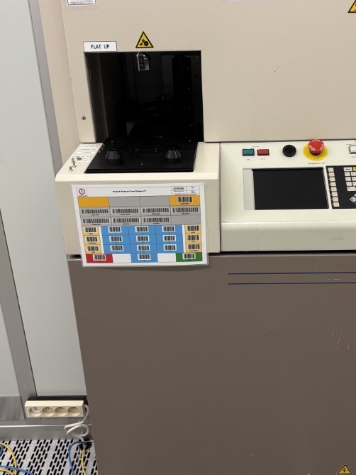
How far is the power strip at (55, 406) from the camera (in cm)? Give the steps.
Edges: (23, 407), (86, 407)
Real size: about 21.0 cm
Apparent size = 86 - 23 = 63 px
Focal length: about 540 px
Distance = focal length * real size / apparent size = 540 * 21.0 / 63 = 180.0 cm
